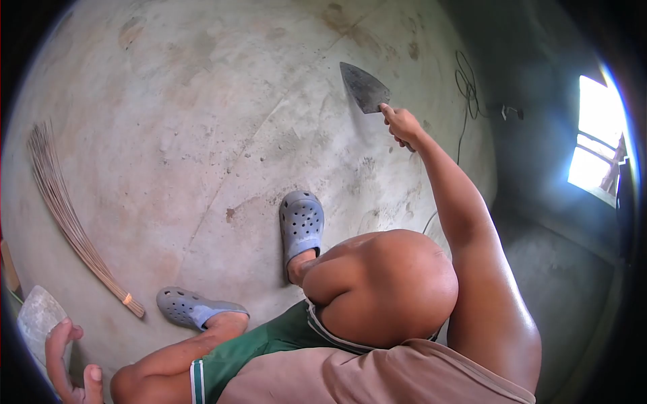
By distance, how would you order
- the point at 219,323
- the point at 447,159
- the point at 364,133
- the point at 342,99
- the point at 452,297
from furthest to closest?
the point at 364,133, the point at 342,99, the point at 219,323, the point at 447,159, the point at 452,297

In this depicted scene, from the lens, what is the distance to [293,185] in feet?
1.797

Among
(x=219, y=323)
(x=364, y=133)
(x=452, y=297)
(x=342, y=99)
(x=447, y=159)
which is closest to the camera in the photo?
(x=452, y=297)

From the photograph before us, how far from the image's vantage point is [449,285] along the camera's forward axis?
0.545ft

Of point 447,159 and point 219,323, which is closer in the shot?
point 447,159

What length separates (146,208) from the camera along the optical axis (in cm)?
37.4

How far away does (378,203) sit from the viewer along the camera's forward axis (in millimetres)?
731

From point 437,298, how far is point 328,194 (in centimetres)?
47.9

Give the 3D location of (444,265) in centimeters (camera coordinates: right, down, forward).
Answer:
(13.4, 5.7, 18.2)

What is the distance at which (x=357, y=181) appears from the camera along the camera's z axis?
0.650 meters

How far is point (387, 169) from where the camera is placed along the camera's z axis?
0.706 metres

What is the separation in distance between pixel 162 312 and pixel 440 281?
63.8cm

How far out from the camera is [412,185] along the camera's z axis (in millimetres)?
808

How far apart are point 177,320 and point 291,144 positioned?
593mm

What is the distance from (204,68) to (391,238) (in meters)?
0.501

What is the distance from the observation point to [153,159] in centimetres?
35.2

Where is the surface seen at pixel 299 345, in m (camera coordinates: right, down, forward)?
(-0.029, 0.237, 0.309)

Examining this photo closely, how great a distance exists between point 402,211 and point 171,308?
895 millimetres

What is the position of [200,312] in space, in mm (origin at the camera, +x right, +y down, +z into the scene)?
(-313, 278, 451)

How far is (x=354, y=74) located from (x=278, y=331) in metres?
0.672

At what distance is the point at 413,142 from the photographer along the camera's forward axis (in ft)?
1.308

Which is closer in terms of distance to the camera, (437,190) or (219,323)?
(437,190)

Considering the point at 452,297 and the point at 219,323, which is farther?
the point at 219,323
